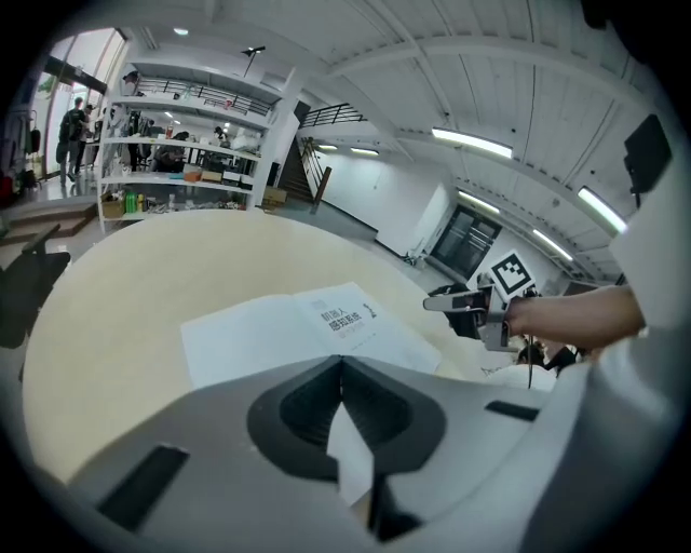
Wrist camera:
the book at (292, 328) depth (from camera)	0.8ft
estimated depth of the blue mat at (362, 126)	Blue mat not found
